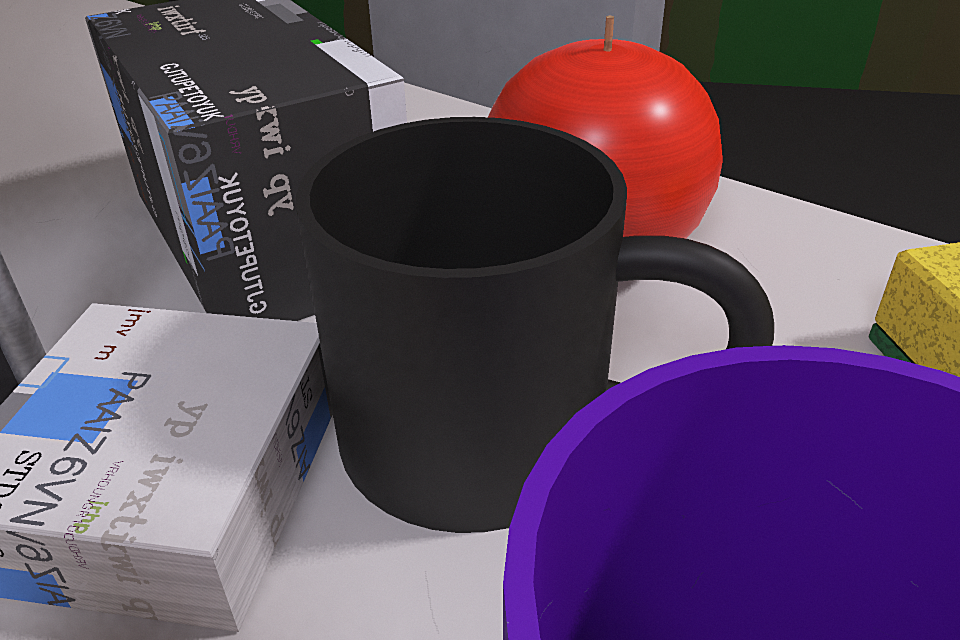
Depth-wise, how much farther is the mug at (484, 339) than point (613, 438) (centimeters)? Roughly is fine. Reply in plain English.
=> Estimated 6 cm.
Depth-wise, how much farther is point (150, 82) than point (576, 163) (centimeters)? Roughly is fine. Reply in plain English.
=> Estimated 4 cm.
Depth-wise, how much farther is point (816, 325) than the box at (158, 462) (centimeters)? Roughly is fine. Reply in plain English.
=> Estimated 8 cm.
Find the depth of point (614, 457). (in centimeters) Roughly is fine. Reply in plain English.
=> 11 cm.
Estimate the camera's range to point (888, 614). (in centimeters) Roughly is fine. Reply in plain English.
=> The depth is 13 cm.
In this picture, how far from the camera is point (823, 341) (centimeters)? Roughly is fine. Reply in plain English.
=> Point (823, 341) sits about 26 cm away.
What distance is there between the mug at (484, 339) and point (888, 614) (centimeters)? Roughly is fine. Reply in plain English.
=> About 8 cm.
